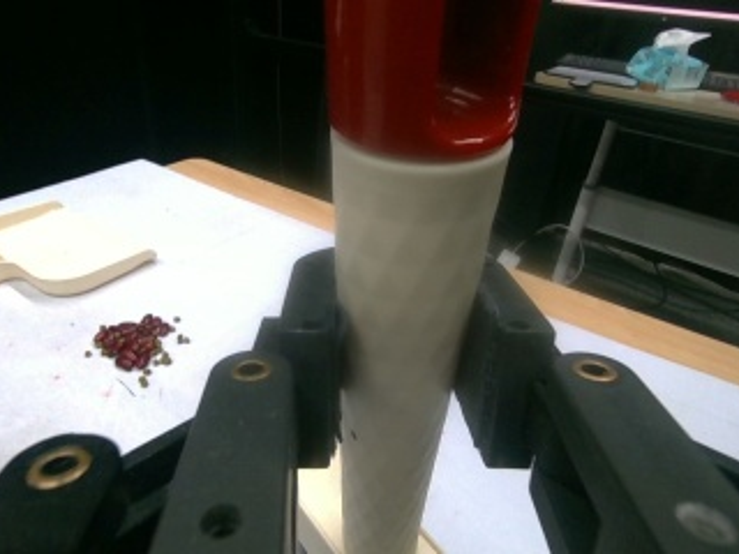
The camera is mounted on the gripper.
nearer item, the brush handle @ [419, 312] vs the spot at [705, 107] ... The brush handle @ [419, 312]
the spot at [42, 24] ↔ the brush handle @ [419, 312] distance ... 54.4 inches
the spot at [409, 273] observed depth ... 2.9 inches
the spot at [42, 24] depth value ... 43.0 inches
the spot at [204, 165] range from camera ... 30.2 inches
depth at the spot at [525, 128] ... 69.2 inches
depth to the spot at [518, 444] ... 3.2 inches
range the spot at [677, 508] to the spot at [204, 165] ... 31.4 inches
